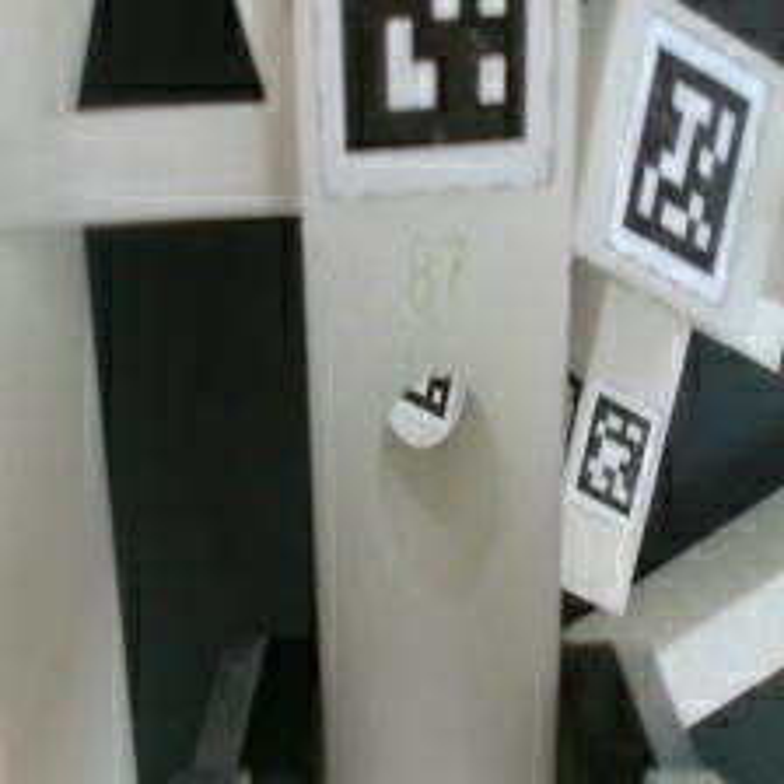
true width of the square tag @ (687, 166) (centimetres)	2.4
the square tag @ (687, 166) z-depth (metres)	0.110
